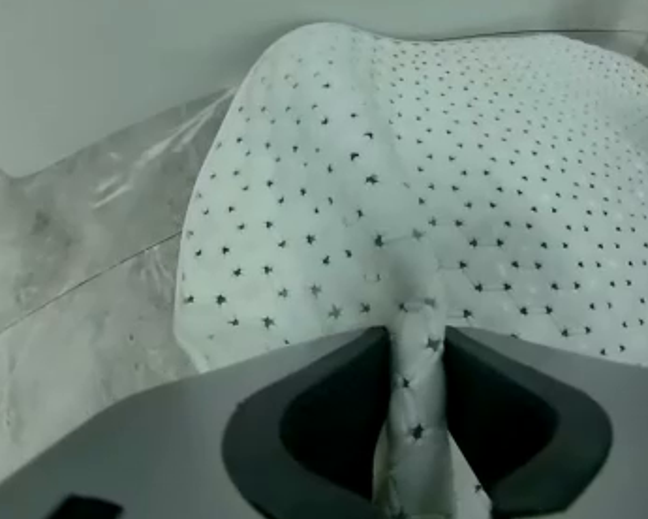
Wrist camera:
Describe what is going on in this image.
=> A gripper with two dark-tipped fingers is at the bottom of the view, with a fold of white fabric between the fingers. The fabric is printed with small dark stars and spreads out over much of the picture. Behind it are a pale, shiny surface and a plain light area at the top.
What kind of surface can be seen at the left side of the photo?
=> It is a pale grey, slightly shiny surface with a dark line running across it.
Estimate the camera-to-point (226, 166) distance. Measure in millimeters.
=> 153 millimetres
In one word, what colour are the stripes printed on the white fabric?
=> Stars
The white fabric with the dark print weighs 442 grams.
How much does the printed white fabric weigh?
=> The printed white fabric weighs 442 grams.
